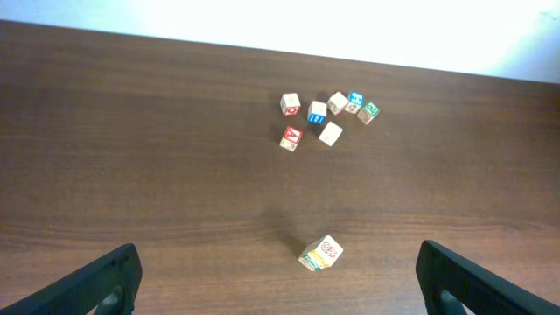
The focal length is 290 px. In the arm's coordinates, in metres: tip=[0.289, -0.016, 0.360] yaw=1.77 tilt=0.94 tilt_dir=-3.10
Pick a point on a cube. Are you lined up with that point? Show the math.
Cube: pixel (319, 255)
Going straight down, the gripper lands at: (225, 289)
Error right in the picture ~ 0.118 m
Error up in the picture ~ 0.044 m
Picture right, in the arm's axes = (cos(yaw), sin(yaw)) = (cos(1.77), sin(1.77)) = (-0.198, 0.980)
Picture up, in the arm's axes = (-sin(yaw), cos(yaw)) = (-0.980, -0.198)
Move = error right * picture right + error up * picture up = 0.118 * (-0.198, 0.980) + 0.044 * (-0.980, -0.198) = (-0.066, 0.107) m
Target = tip + move = (0.289, -0.016) + (-0.066, 0.107) = (0.223, 0.091) m
Distance to move = sqrt((-0.066)**2 + 0.107**2) = 0.126 m
Lined up (within 0.02 m)? 0.126 >= 0.02, so no
